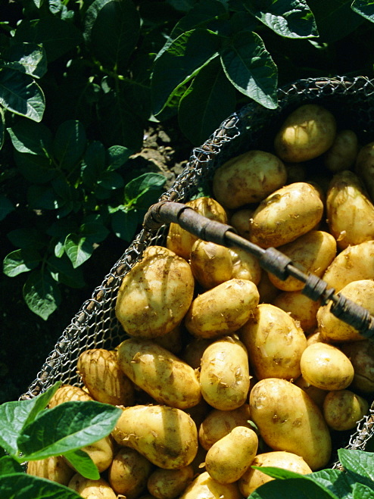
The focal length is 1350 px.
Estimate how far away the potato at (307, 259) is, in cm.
114.4
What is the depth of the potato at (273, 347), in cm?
112.6
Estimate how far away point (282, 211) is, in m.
1.12
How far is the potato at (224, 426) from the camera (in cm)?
111.9
